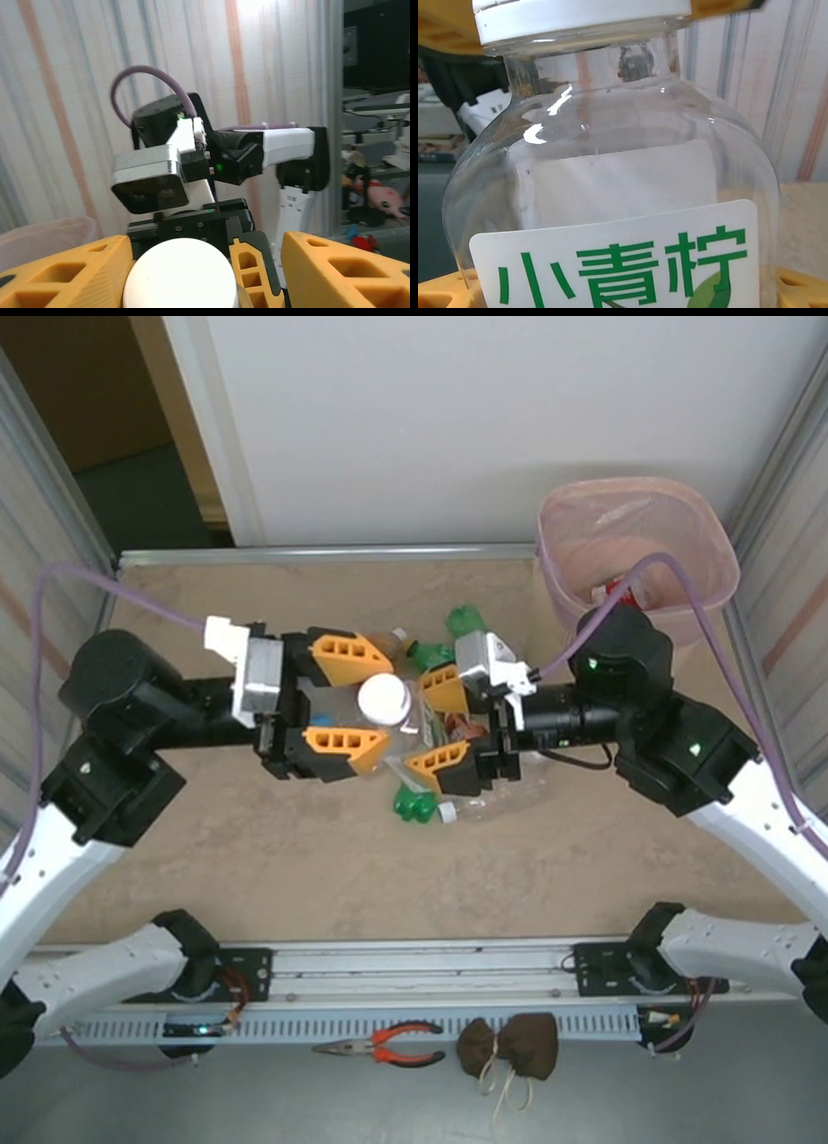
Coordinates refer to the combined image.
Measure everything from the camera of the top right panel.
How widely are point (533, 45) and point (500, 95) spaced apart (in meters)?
0.417

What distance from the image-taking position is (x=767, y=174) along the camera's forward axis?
6.2 cm

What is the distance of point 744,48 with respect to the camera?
65.6 cm

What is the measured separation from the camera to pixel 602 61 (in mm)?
61

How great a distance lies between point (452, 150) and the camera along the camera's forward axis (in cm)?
86.3

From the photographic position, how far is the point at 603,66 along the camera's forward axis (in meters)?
0.062

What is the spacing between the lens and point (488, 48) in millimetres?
66

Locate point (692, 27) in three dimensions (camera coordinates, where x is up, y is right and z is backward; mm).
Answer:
(238, 133, -638)

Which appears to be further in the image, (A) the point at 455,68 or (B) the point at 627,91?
(A) the point at 455,68

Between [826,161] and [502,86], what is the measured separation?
0.734 m

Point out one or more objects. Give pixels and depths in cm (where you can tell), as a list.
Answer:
- label [627,295]: 5.8 cm
- clear plastic bottle [619,209]

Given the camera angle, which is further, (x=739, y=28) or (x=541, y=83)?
(x=739, y=28)

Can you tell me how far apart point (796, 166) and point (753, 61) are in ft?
0.973

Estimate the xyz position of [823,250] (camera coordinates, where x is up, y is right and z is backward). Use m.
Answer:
(-0.173, 0.359, -0.595)

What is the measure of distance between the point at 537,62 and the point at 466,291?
0.167 feet

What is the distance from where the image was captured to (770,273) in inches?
2.55

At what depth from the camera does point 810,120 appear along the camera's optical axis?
736 millimetres

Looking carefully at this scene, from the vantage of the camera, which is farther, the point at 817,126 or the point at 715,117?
the point at 817,126
